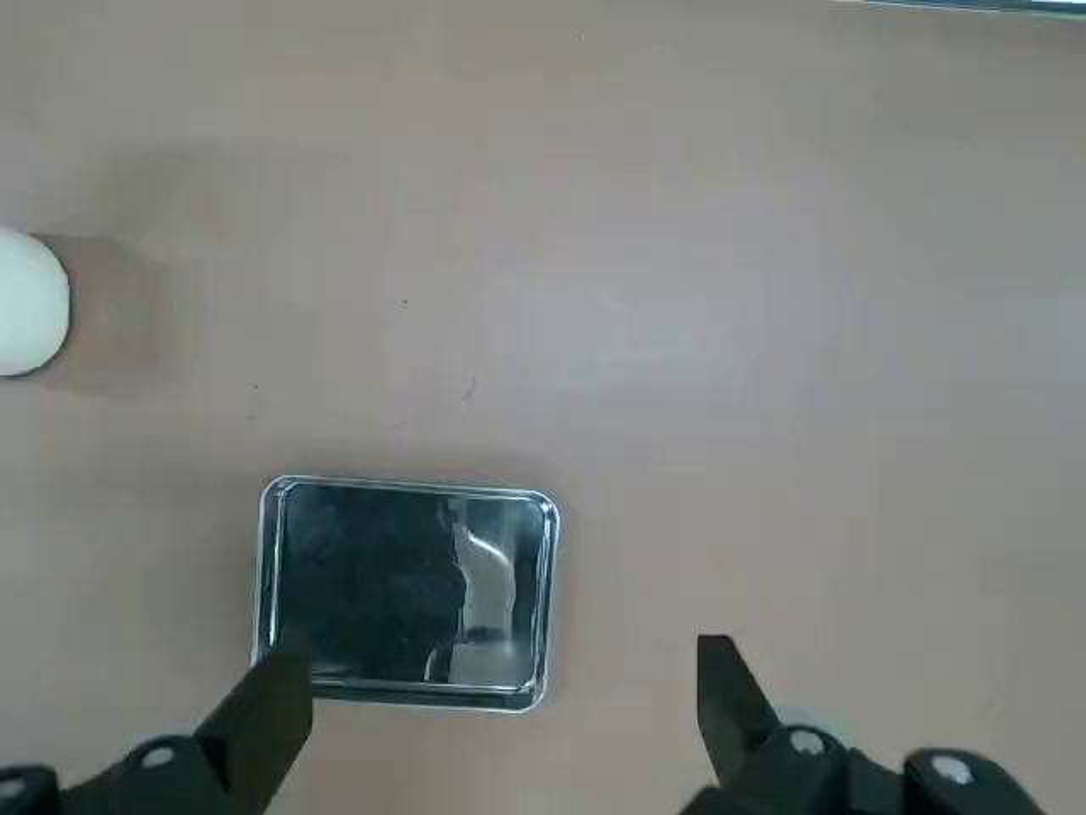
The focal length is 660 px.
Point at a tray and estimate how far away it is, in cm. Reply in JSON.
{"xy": [406, 586], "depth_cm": 59.3}
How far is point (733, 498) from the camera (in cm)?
61.0
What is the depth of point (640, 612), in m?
0.61
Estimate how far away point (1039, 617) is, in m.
0.62
